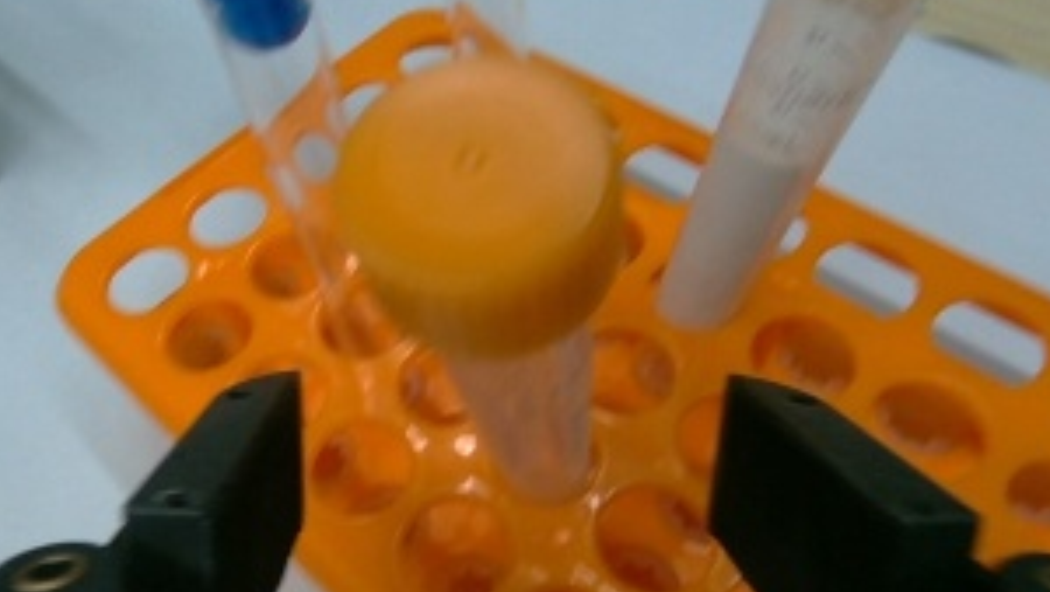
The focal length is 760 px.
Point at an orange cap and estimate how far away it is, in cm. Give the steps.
Position in the image: (477, 173)
Opposite edges: (453, 65), (510, 350)
Apparent size = sqrt((510 - 453)^2 + (350 - 65)^2) = 291 px
Real size ≈ 2.1 cm
Depth = focal length * real size / apparent size = 760 * 2.1 / 291 = 5.5 cm
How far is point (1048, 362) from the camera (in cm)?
13.1
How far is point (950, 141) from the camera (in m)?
0.22
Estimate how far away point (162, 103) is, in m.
0.27
